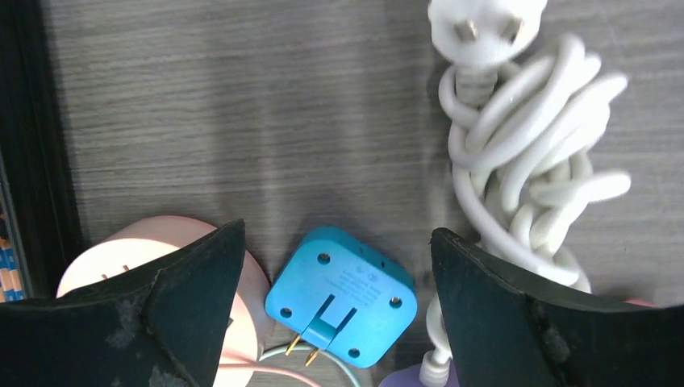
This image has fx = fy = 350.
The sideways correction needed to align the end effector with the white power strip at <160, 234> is 0.081 meters left.
